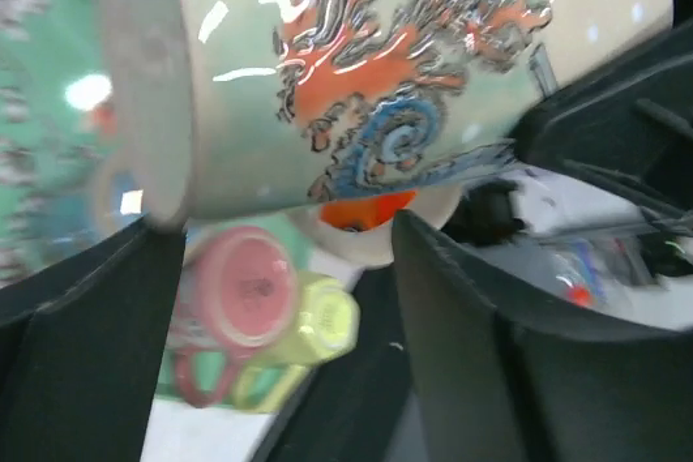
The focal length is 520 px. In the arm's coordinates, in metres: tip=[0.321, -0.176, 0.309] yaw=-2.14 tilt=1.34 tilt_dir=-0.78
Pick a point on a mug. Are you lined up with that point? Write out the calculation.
Mug: pixel (341, 39)
Where the gripper would land if it went straight down: (285, 218)
Offset right in the picture: about -0.033 m (as if seen from straight overhead; perspective puts the point's pixel right of the landing spot)
Offset up in the picture: about 0.017 m
Picture right, in the arm's axes = (cos(yaw), sin(yaw)) = (cos(-2.14), sin(-2.14)) = (-0.539, -0.842)
Picture up, in the arm's axes = (-sin(yaw), cos(yaw)) = (0.842, -0.539)
Move = offset right * picture right + offset up * picture up = -0.033 * (-0.539, -0.842) + 0.017 * (0.842, -0.539) = (0.032, 0.019) m
Target = tip + move = (0.321, -0.176) + (0.032, 0.019) = (0.353, -0.157) m
Distance to move = sqrt(0.032^2 + 0.019^2) = 0.037 m
Lined up (within 0.02 m)? 0.037 >= 0.02, so no
